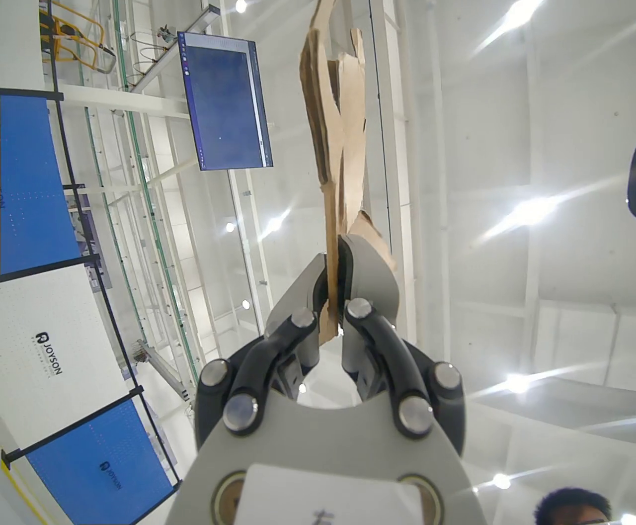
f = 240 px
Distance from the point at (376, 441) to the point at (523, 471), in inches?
About 231.1 in
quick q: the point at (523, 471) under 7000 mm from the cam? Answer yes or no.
Yes
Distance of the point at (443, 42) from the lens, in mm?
About 2936 mm
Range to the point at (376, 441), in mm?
About 52 mm
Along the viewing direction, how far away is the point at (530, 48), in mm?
About 2429 mm
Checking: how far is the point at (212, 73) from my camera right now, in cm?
About 292.4 cm
